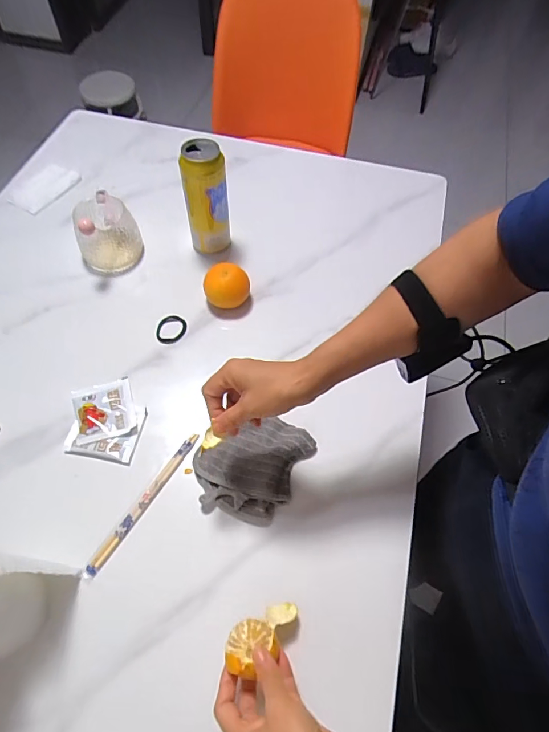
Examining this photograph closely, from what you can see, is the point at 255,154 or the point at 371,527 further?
the point at 255,154

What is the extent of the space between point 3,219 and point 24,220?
36 mm

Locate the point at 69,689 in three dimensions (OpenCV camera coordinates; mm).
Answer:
(-203, 322, 407)

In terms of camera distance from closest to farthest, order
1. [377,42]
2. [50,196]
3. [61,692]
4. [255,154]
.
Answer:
[61,692]
[50,196]
[255,154]
[377,42]

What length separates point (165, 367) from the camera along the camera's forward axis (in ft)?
1.986

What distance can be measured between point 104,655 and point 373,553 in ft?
1.003

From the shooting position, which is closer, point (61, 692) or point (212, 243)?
point (61, 692)

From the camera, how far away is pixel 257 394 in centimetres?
39.2

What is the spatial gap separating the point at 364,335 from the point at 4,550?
0.463 metres

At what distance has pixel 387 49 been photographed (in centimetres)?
221.3

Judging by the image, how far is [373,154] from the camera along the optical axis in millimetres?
2510

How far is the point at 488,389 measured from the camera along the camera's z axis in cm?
36.8

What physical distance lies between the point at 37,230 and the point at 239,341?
412 millimetres

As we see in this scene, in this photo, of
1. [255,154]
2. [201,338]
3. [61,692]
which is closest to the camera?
[61,692]

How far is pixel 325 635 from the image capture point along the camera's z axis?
441 millimetres

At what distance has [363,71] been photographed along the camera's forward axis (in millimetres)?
2225

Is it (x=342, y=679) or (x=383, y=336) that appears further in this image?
(x=342, y=679)

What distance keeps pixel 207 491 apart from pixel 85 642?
0.194 meters

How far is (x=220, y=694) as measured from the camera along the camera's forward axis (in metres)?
0.370

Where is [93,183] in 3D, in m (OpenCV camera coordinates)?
(-0.344, -0.346, 0.819)

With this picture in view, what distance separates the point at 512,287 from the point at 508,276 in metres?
0.012

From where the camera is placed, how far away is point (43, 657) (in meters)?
0.417

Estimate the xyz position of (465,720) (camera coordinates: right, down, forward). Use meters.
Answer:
(0.189, 0.352, 0.411)
